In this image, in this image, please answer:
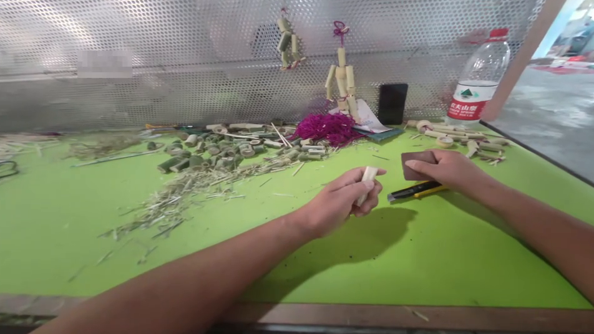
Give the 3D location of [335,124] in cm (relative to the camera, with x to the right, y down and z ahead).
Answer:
(10.9, -15.6, 52.3)

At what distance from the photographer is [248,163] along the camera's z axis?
20.75 inches

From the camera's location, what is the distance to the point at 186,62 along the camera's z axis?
1166 mm

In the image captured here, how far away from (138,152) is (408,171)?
0.780 meters

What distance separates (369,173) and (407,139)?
1.121ft

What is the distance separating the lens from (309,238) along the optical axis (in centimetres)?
26.3

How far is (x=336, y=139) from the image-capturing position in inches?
20.29

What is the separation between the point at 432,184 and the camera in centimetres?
33.5

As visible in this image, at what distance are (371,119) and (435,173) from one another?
38.2 cm

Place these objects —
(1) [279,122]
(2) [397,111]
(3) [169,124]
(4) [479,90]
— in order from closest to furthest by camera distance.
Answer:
(4) [479,90] < (2) [397,111] < (1) [279,122] < (3) [169,124]

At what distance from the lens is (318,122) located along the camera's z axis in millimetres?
518

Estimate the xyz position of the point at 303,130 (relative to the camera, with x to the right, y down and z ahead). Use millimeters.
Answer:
(21, -138, 548)

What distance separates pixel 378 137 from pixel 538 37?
2.125 m

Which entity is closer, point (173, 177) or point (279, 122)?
point (173, 177)

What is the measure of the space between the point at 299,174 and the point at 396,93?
43.6 cm

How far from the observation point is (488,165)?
0.375 meters

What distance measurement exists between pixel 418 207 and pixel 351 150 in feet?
0.811

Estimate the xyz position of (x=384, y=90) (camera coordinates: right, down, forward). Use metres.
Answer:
(0.263, -0.304, 0.526)

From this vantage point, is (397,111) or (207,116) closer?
(397,111)

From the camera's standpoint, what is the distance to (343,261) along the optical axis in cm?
28.2

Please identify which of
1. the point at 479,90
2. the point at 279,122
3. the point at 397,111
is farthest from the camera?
the point at 279,122

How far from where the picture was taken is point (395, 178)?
399 millimetres
